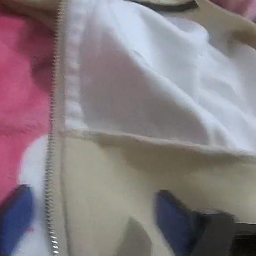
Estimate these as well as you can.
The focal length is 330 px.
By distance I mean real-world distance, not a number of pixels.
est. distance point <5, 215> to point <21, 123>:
8.1 cm
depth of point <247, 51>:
53.0 cm
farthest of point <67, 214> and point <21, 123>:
point <21, 123>
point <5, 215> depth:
9.8 cm
